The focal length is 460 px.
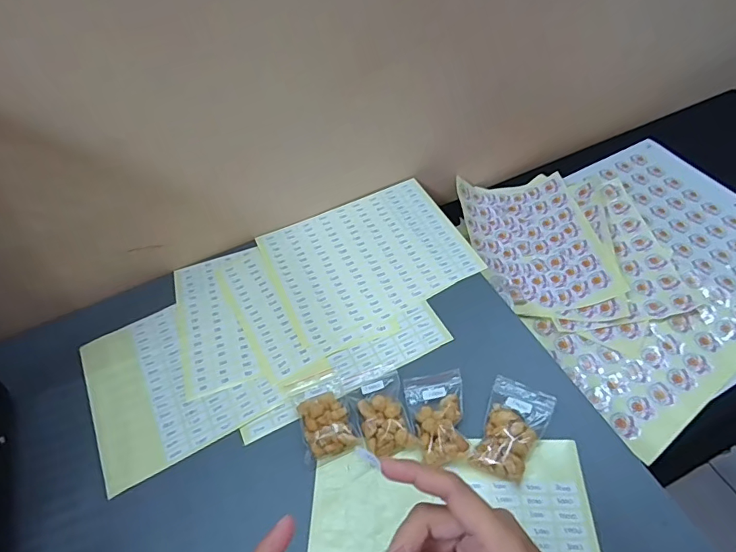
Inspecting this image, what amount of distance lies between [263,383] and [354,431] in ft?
0.323

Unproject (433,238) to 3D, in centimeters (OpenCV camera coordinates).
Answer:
(7.4, -4.2, 51.9)

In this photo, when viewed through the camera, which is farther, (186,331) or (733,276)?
(733,276)

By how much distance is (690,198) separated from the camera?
629mm

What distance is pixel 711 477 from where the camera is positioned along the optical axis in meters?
1.205

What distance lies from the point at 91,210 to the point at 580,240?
0.554m

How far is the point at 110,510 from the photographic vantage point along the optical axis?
0.373m

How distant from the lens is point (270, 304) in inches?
18.89

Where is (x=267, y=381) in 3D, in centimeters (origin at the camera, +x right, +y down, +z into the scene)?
(-9.3, 9.7, 42.8)

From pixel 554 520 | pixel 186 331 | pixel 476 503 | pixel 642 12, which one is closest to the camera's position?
pixel 476 503

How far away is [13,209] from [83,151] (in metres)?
0.081

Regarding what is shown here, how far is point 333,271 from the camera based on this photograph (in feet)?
1.646

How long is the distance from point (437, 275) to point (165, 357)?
0.286 m

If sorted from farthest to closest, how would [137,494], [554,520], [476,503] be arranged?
[137,494]
[554,520]
[476,503]

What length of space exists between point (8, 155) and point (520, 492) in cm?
50.8

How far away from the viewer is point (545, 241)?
589 millimetres

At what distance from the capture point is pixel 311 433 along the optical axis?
38.3cm

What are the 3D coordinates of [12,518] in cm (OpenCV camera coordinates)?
(-27.7, 18.9, 36.0)

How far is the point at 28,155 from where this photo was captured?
1.354ft

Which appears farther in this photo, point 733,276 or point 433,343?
point 733,276

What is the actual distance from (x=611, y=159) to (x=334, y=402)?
55.8 centimetres

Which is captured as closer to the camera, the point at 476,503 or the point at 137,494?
the point at 476,503

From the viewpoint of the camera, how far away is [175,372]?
44.4 cm
